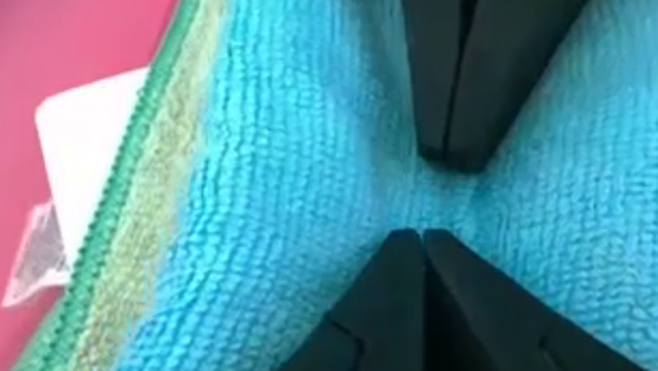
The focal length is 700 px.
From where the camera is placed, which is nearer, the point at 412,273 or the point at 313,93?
the point at 412,273

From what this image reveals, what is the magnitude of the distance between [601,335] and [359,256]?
1.43 inches

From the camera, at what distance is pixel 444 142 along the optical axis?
4.58 inches

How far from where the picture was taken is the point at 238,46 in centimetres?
11.6

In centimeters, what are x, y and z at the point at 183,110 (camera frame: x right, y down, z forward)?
(-2.4, -1.3, 11.6)

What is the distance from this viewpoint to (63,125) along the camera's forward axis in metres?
0.16

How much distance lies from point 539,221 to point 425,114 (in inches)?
1.04

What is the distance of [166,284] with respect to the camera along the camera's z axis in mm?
99

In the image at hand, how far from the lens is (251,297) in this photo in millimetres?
97

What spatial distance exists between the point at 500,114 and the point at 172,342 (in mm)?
62

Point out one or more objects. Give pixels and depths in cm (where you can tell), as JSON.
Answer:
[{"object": "bright blue towel", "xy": [609, 226], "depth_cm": 9.8}, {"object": "white label", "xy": [86, 151]}]

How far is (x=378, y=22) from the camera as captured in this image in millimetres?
126

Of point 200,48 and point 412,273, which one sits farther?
point 200,48

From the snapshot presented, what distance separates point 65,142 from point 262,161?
0.07 metres

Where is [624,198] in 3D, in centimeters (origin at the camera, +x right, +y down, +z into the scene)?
(4.3, 0.2, 10.0)

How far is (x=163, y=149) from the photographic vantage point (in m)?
0.11

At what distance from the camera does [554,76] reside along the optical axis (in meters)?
0.12
